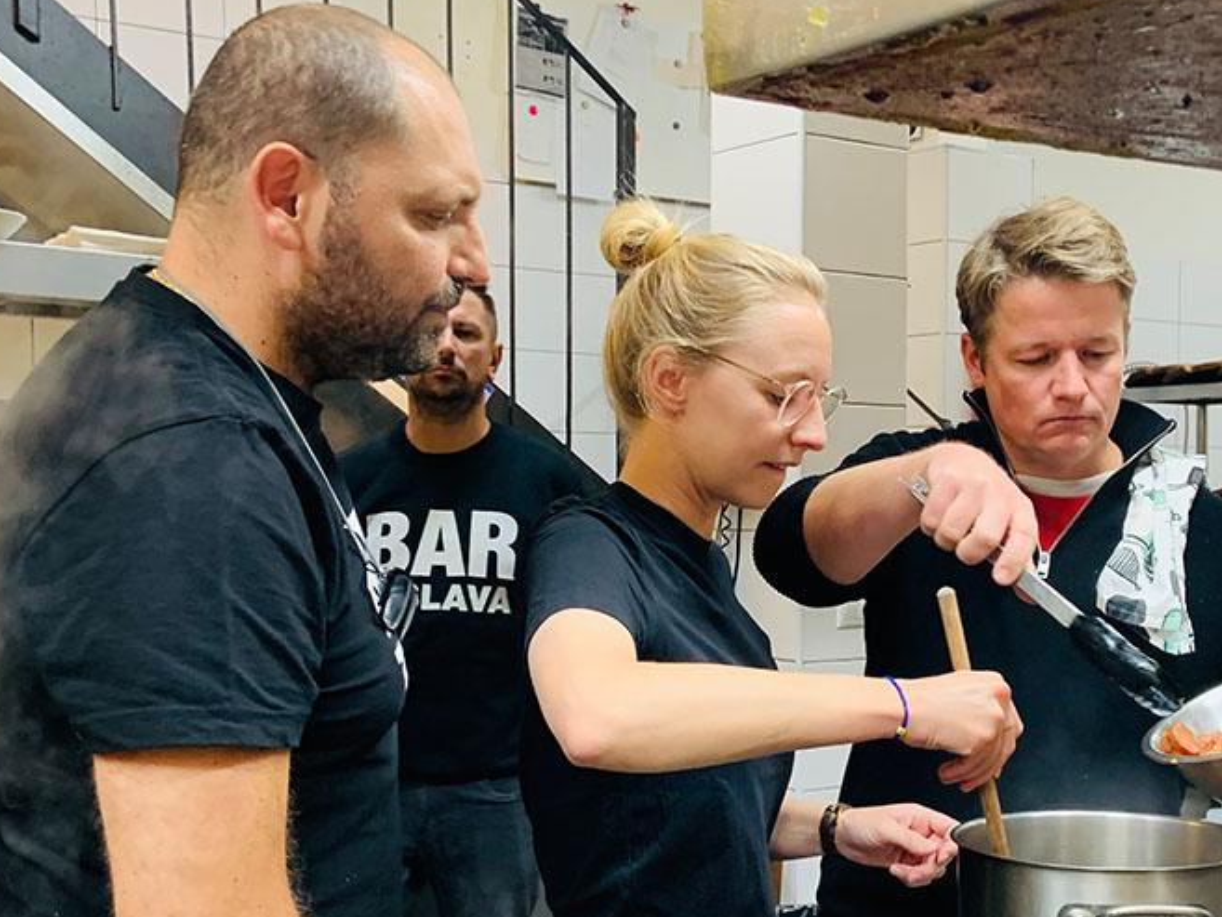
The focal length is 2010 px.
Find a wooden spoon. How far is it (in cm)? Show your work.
Pixel: (962, 666)
Edge pixels: (942, 586), (1005, 856)
Size in pixels = √((1005 − 942)² + (856 − 586)²) = 277 px
True size ≈ 24.8 cm
Distance = focal length × true size / size in pixels = 2010 × 24.8 / 277 = 180.0 cm
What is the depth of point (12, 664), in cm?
151.7
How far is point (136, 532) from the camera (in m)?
1.470
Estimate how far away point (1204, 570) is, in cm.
222.0
